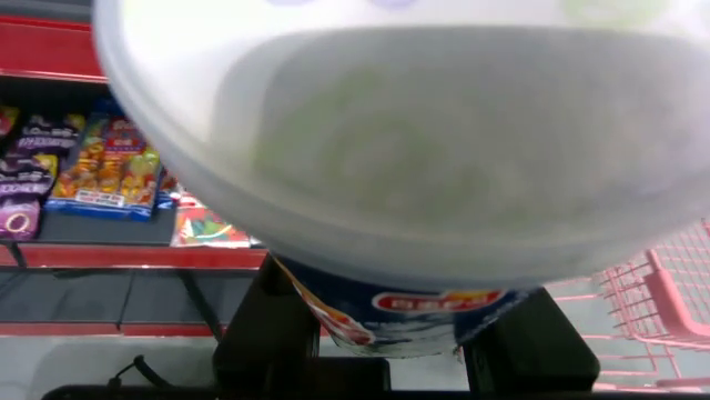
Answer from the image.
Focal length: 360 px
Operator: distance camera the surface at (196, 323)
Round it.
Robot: about 93 centimeters
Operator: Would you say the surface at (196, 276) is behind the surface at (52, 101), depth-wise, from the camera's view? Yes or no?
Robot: yes
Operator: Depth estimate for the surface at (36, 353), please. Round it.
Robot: about 92 centimeters
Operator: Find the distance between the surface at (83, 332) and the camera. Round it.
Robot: about 93 centimeters
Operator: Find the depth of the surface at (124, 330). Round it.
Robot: about 92 centimeters
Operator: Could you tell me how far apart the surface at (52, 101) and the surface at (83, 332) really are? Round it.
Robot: about 59 centimeters
